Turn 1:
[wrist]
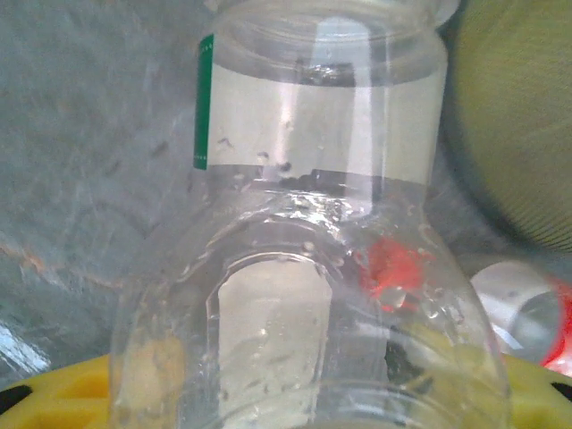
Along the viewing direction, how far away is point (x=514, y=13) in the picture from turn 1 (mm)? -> 168 mm
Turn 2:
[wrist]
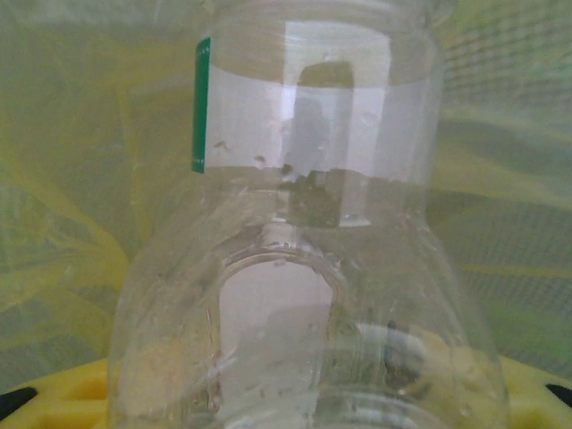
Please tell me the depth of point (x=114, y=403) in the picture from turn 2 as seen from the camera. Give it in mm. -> 61 mm
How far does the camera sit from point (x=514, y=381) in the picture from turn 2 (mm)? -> 62 mm
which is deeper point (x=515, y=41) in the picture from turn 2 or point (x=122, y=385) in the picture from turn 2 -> point (x=515, y=41) in the picture from turn 2
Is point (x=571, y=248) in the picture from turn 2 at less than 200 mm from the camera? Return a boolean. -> false
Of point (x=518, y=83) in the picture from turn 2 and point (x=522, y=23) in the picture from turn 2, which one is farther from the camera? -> point (x=518, y=83) in the picture from turn 2
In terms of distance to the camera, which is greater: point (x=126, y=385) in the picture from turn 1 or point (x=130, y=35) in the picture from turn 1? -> point (x=130, y=35) in the picture from turn 1
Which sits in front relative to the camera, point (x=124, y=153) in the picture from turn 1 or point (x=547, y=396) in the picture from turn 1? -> point (x=547, y=396) in the picture from turn 1
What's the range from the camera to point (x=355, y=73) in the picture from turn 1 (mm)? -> 190 mm
